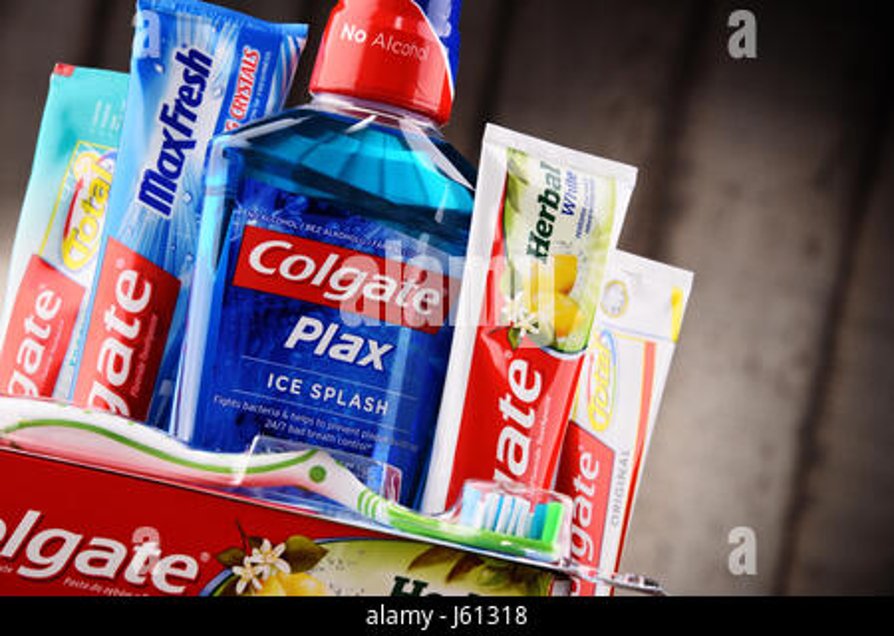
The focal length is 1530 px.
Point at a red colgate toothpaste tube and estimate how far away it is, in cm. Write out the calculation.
Position in the image: (525, 309)
Opposite edges: (446, 507), (565, 150)
Apparent size = √((565 − 446)² + (507 − 150)²) = 376 px
Real size ≈ 13.8 cm
Distance from the camera = focal length × real size ÷ apparent size = 1530 × 13.8 ÷ 376 = 56.2 cm
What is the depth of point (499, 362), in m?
0.56
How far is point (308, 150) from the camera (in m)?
0.55
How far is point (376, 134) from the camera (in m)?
0.56
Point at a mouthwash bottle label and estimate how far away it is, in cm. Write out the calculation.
Position in the image: (324, 334)
Opposite edges: (249, 179), (400, 493)
Apparent size = √((400 − 249)² + (493 − 179)²) = 348 px
Real size ≈ 12.2 cm
Distance from the camera = focal length × real size ÷ apparent size = 1530 × 12.2 ÷ 348 = 53.6 cm
